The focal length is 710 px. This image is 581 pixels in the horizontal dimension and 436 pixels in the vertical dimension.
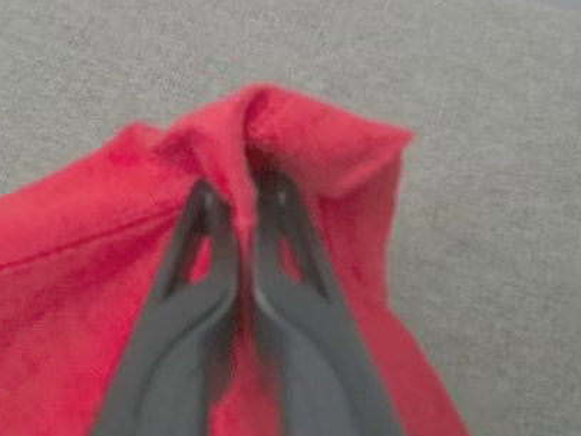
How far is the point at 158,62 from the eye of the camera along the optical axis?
310 millimetres

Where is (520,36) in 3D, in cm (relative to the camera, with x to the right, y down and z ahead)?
(10.4, -8.3, 32.1)

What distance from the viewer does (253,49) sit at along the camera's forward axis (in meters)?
0.314

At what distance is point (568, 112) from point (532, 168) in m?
0.034

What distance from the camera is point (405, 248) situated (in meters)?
0.273

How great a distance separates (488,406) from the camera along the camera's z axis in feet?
0.823

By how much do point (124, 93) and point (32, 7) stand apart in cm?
7.4

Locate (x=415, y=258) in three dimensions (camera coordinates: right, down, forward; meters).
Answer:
(0.046, 0.015, 0.271)

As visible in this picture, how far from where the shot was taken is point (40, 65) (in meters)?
0.308

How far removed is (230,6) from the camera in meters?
0.327

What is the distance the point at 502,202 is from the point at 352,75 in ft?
0.275

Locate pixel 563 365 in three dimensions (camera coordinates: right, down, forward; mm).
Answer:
(94, 50, 256)

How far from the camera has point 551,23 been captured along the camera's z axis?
0.326m

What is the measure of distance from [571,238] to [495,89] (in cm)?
7.3

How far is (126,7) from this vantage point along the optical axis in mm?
325

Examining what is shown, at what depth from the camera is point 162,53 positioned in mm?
312
